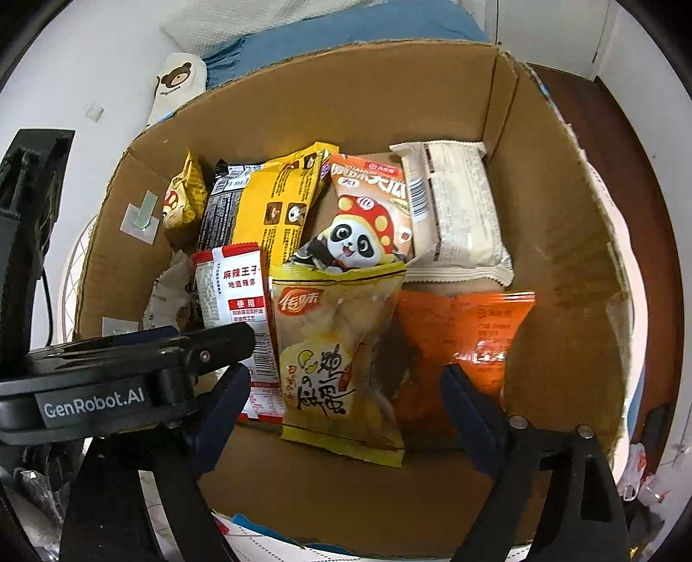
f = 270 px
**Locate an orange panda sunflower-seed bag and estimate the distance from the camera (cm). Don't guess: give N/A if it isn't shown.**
(368,225), 15.8 centimetres

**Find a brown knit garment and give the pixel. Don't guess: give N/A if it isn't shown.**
N/A

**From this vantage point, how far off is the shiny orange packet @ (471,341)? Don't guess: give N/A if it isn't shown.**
12.1 centimetres

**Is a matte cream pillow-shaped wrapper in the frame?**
yes

